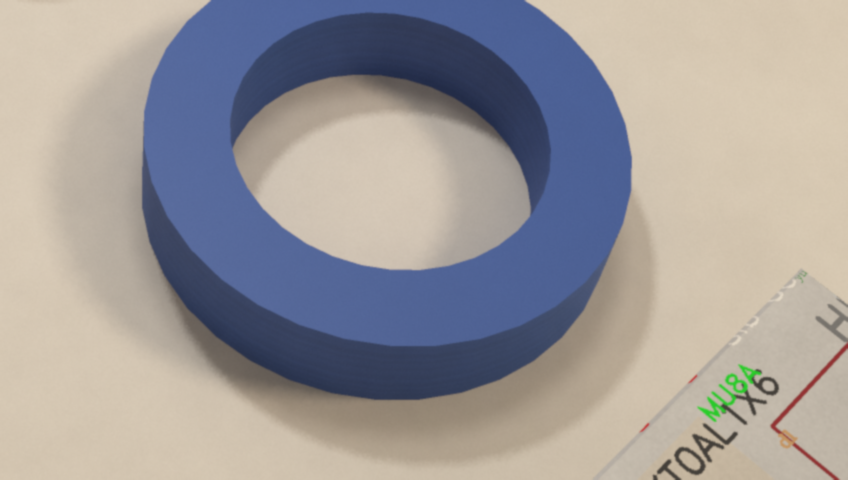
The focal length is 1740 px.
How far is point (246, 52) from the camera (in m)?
0.415
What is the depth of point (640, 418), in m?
0.402
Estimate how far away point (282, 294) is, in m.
0.378
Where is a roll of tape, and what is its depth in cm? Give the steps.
Location: (350, 304)
Edges: (142, 199), (628, 199)
Apparent size = 628 - 142 = 486 px
True size ≈ 11.3 cm
Depth = focal length · true size / apparent size = 1740 · 11.3 / 486 = 40.5 cm
